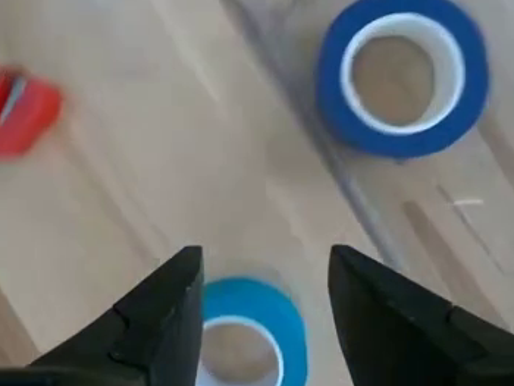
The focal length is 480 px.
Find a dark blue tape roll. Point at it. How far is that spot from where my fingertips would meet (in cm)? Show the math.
Where the fingertips would meet: at (272, 266), depth: about 10.9 cm
Dark blue tape roll: at (400, 0), depth: about 17.1 cm
Ahead = object depth - fingertip depth = 17.1 - 10.9 = 6.2 cm
Right of the fingertips: about 5.2 cm
Down from the fingertips: about -8.5 cm
Distance = sqrt(ahead^2 + right^2 + down^2) = sqrt(6.2^2 + 5.2^2 + (-8.5)^2) = 11.7 cm
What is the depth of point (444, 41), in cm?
17.0
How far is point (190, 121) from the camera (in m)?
0.21
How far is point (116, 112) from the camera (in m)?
0.22
